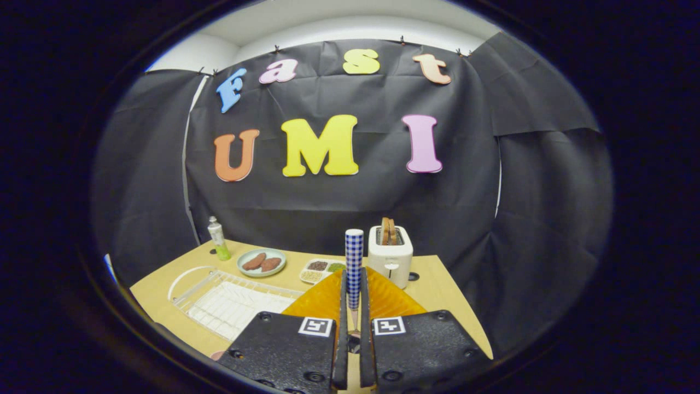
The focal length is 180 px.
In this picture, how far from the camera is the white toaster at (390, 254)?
16.7 in

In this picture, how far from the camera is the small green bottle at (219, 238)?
21.1 in

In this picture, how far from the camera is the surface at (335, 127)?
27.1 in

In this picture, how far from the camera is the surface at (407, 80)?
23.9 in

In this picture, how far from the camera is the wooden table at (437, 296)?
15.4 in

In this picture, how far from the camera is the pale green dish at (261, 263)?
21.9 in

